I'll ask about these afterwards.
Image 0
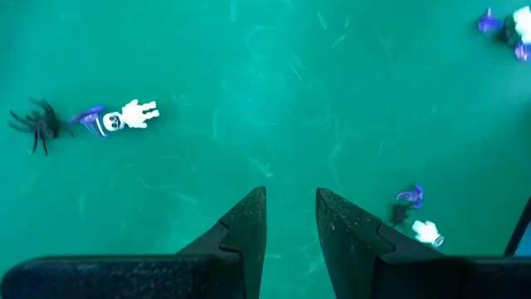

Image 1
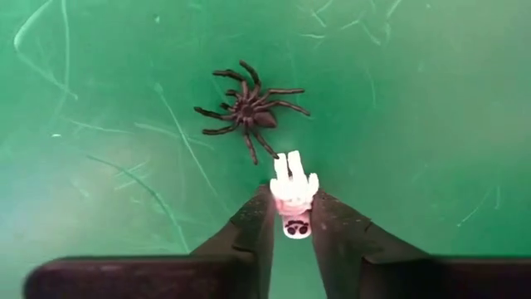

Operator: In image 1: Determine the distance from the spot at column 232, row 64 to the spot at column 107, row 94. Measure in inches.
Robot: 1.6 inches.
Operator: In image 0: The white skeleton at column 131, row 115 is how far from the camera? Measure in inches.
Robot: 7.1 inches.
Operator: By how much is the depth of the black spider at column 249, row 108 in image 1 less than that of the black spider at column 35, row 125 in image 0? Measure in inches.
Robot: 3.4 inches.
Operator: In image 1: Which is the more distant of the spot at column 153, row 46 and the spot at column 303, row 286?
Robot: The spot at column 303, row 286.
